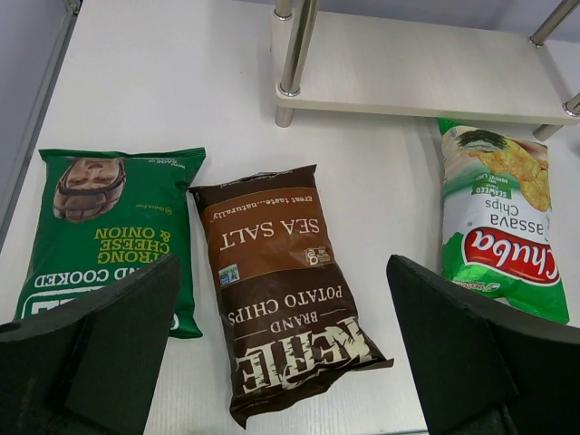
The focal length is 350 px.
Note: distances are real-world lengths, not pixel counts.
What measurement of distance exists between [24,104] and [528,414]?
62.9cm

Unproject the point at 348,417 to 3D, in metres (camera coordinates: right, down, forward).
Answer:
(0.061, 0.210, 0.374)

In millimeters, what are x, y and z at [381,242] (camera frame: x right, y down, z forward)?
(120, 29, 473)

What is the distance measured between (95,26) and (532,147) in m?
0.691

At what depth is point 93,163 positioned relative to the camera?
1.307ft

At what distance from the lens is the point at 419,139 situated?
0.568 meters

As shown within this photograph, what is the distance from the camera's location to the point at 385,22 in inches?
23.15

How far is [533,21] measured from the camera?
2.400ft

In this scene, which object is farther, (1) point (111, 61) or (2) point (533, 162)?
(1) point (111, 61)

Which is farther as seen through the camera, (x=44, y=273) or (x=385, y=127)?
(x=385, y=127)

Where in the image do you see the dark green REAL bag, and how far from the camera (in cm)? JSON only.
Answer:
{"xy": [104, 236], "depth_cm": 34.6}

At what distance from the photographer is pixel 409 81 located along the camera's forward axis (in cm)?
52.9

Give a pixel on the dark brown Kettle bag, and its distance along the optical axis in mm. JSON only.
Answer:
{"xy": [281, 281], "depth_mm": 372}

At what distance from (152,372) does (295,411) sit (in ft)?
0.971

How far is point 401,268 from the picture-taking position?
0.136 metres

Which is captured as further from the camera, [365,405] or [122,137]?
[122,137]

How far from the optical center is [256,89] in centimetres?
56.0

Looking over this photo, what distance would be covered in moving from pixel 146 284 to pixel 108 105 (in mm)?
481

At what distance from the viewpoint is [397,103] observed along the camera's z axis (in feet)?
1.650
